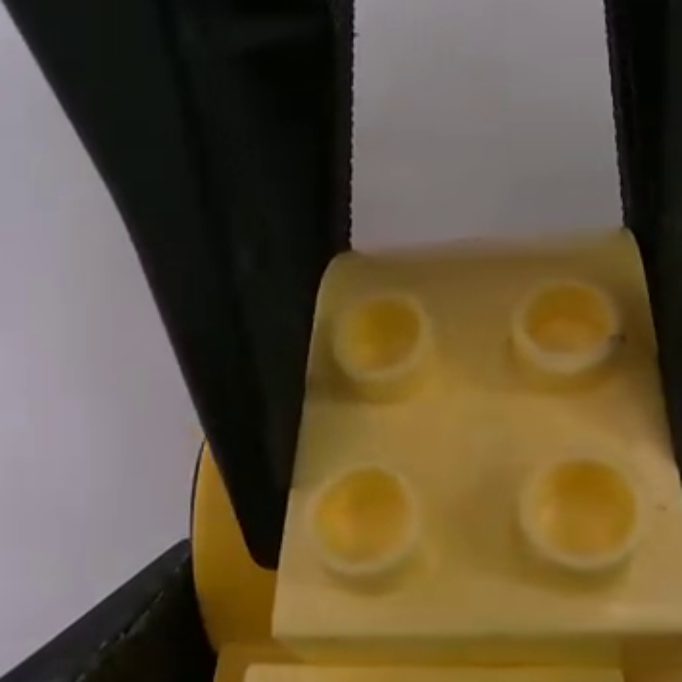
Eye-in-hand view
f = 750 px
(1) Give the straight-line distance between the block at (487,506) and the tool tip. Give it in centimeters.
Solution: 4.0 cm.
